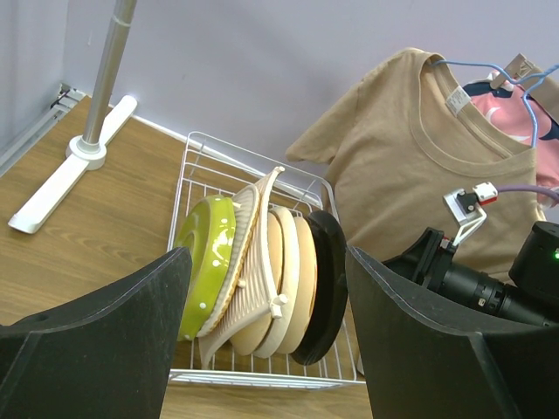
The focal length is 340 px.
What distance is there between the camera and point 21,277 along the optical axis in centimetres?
43.3

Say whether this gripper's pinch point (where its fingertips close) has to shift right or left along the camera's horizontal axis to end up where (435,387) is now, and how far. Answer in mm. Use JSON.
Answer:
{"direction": "right", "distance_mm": 36}

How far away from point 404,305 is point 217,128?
0.718m

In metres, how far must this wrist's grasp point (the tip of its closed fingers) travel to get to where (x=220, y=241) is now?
0.235

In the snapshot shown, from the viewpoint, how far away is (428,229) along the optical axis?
36.6cm

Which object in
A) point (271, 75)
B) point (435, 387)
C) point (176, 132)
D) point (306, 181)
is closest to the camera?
point (435, 387)

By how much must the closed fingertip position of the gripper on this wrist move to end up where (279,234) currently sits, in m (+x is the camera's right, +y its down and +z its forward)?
(0.004, 0.007, 0.273)

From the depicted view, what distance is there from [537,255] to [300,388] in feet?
1.272

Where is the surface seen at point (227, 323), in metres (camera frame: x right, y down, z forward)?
(-0.058, 0.119, 0.368)

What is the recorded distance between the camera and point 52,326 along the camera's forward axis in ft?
0.225

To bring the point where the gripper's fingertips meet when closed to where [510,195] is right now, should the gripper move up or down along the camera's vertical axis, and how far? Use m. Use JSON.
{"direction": "up", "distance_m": 0.041}

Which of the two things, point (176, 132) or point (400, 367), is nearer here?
point (400, 367)

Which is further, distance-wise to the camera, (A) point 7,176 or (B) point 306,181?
(B) point 306,181

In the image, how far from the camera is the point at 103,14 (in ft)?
1.962

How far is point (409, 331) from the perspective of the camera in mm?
78

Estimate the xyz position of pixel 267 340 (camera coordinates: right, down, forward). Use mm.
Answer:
(-17, 152, 408)

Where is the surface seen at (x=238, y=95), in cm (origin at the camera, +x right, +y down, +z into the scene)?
(-8.7, -24.0, 69.4)

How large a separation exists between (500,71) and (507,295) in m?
0.353

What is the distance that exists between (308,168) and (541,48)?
0.483 m

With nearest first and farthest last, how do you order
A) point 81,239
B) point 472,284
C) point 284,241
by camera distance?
point 472,284 → point 284,241 → point 81,239

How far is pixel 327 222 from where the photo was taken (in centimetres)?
47.5

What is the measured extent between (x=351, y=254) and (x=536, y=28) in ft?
2.258

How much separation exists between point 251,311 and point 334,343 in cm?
34.0

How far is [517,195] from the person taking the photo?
406 mm

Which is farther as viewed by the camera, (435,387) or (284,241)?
(284,241)

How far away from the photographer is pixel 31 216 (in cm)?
46.0

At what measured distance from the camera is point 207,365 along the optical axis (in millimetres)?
430
